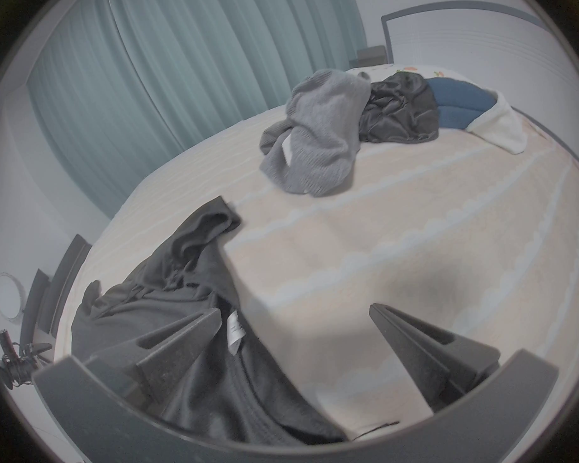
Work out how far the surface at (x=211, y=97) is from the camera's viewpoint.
Roughly 908 millimeters

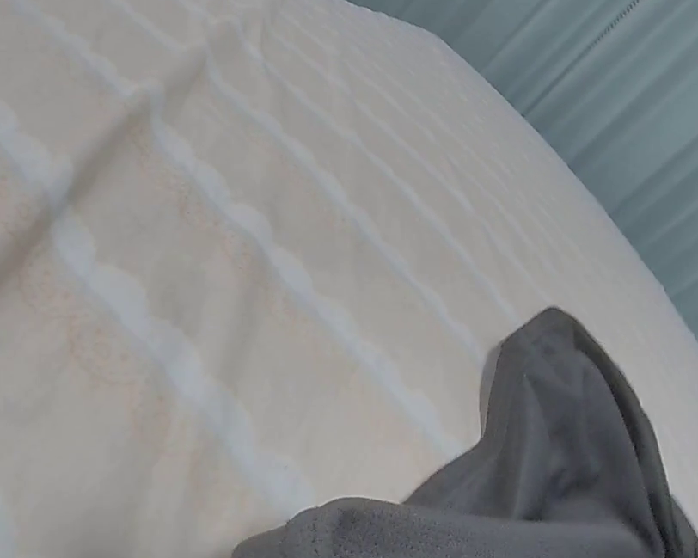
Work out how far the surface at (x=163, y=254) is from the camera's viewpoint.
Roughly 157 millimeters

